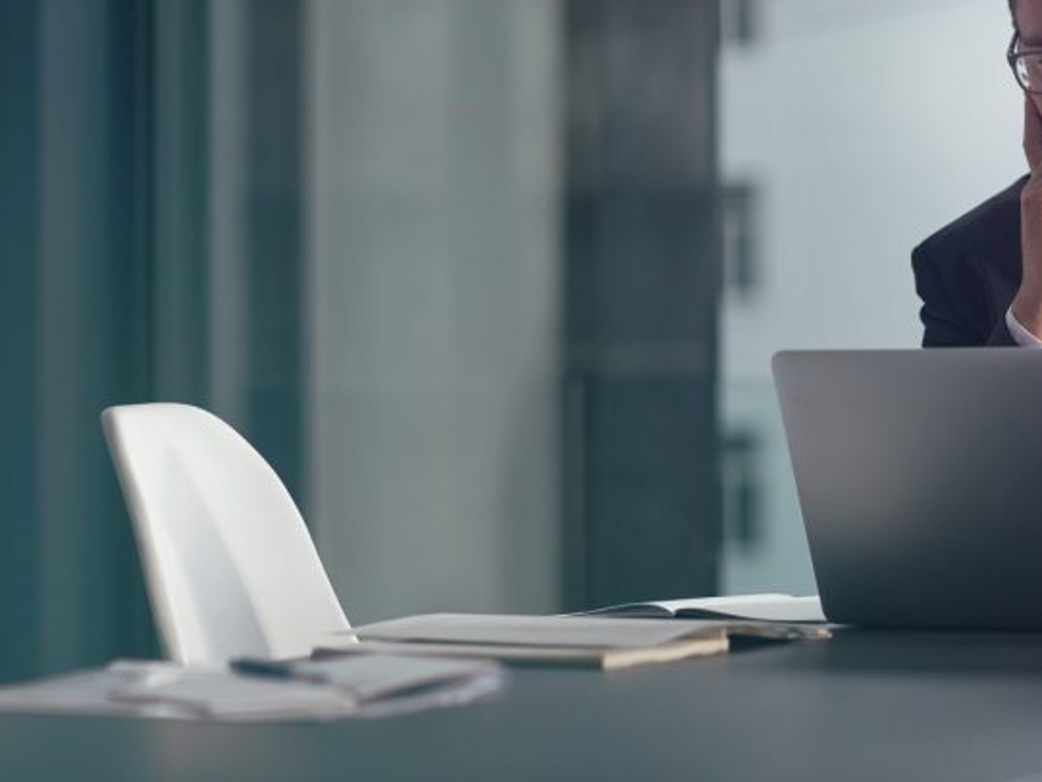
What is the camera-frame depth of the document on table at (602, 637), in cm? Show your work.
Opposite edges: (352, 628), (792, 641)
Real size across the line of sight ≈ 31.2 cm
Apparent size = √((792 - 352)² + (641 - 628)²) = 440 px
Focal length ≈ 4300 px
Distance from the camera = focal length · real size / apparent size = 4300 · 31.2 / 440 = 304.9 cm
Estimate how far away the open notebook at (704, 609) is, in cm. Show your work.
Opposite edges: (585, 612), (824, 612)
Real size across the line of sight ≈ 18.3 cm
Apparent size = 824 - 585 = 239 px
Distance from the camera = focal length · real size / apparent size = 4300 · 18.3 / 239 = 329.2 cm
